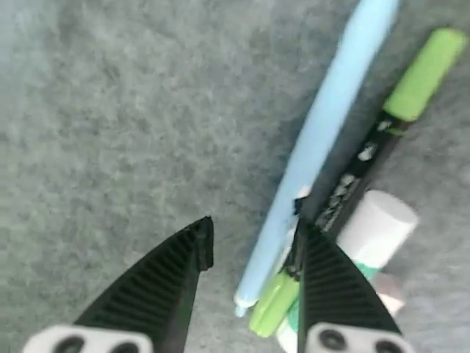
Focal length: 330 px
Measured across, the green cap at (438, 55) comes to 1.0 cm.
